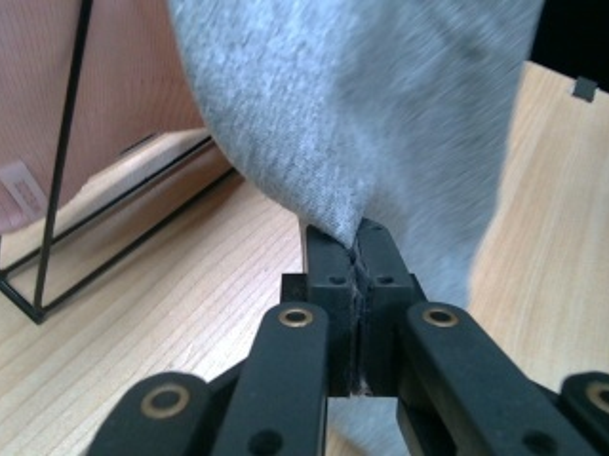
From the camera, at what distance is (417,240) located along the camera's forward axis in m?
0.152

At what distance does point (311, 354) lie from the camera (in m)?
0.062

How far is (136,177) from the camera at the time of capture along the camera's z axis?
0.261m

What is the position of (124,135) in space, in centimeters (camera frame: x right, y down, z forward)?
(-9.2, -4.7, 21.0)

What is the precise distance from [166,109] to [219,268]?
0.090 metres

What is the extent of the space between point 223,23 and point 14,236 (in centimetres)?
20.2

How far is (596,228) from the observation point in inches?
11.78

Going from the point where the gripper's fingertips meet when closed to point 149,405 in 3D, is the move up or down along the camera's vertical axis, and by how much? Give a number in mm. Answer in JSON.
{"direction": "down", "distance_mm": 16}

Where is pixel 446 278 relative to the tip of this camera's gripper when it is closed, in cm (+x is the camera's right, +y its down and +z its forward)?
(5.1, 1.4, 6.0)

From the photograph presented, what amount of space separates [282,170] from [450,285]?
0.111m

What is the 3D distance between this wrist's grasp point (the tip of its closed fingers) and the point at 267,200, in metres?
0.158

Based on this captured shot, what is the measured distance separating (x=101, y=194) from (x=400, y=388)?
0.225m

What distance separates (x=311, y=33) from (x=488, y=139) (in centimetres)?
7.5

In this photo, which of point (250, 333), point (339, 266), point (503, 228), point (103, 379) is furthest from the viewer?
point (503, 228)

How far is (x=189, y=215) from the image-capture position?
9.77 inches

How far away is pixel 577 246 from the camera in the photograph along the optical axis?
0.285 meters

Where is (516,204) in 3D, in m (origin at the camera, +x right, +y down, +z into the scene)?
(0.156, -0.017, 0.303)

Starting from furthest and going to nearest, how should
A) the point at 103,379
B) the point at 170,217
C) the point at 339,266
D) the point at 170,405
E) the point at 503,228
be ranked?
the point at 503,228 → the point at 170,217 → the point at 103,379 → the point at 339,266 → the point at 170,405

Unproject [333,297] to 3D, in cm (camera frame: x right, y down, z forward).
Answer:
(0.6, 1.4, 8.2)

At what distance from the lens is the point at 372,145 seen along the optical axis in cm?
11.0

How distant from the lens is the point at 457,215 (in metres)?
0.163

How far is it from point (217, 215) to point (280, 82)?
170mm

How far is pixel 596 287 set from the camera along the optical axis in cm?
26.4

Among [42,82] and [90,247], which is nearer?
[42,82]

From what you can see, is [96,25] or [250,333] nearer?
[96,25]

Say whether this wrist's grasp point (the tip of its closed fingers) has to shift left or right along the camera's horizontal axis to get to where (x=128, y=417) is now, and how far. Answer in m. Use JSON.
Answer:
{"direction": "left", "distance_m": 0.031}

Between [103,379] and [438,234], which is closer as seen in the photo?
[438,234]
